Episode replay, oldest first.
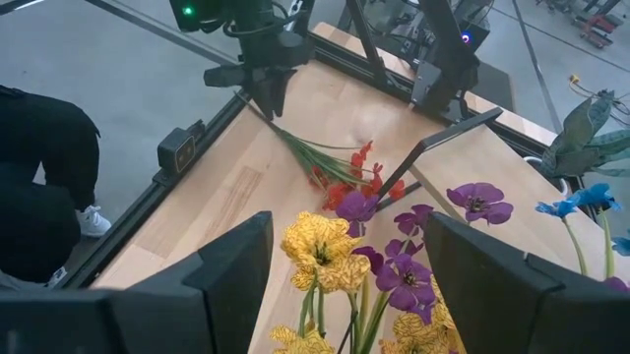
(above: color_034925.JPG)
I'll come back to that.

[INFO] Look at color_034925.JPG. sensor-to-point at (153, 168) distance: 134.5 centimetres
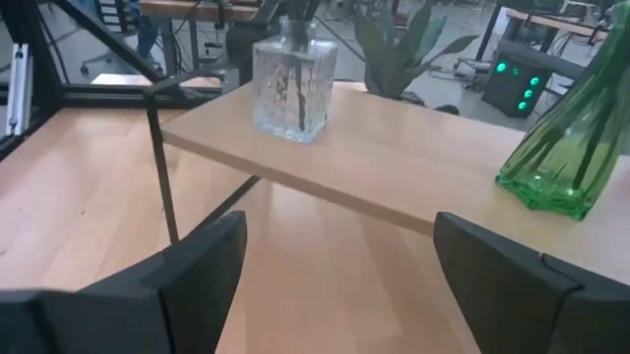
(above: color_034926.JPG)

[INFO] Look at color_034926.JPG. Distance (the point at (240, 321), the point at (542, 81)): 342.0 centimetres
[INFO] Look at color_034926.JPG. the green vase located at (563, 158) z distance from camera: 21.1 centimetres
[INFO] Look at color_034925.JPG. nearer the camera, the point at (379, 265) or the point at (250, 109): The point at (379, 265)
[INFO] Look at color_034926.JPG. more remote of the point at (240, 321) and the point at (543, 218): The point at (240, 321)
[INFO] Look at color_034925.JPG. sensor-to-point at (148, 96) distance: 156.4 centimetres
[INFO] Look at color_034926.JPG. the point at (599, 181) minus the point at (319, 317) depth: -9.3 centimetres
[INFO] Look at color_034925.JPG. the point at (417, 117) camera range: 70.7 centimetres
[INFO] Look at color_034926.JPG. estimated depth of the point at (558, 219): 20.7 centimetres
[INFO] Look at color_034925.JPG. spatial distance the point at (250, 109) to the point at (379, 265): 43.4 centimetres
